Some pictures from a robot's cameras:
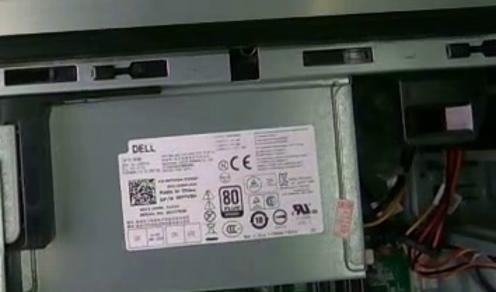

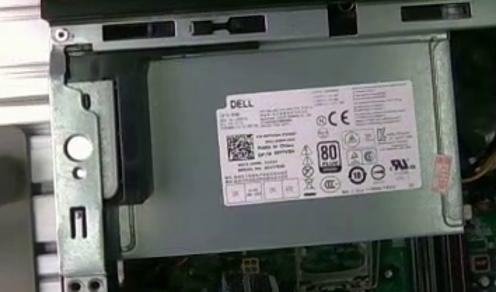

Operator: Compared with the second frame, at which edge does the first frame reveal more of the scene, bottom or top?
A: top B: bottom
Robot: A
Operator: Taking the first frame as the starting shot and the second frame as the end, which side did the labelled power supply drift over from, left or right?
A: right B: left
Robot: B
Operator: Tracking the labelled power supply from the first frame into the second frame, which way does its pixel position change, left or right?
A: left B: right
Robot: B
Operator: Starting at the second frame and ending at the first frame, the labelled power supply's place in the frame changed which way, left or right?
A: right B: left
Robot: B
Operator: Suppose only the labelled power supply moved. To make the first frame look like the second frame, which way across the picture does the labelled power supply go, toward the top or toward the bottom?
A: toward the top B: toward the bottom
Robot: A
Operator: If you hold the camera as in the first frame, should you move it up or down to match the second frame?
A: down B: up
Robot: A
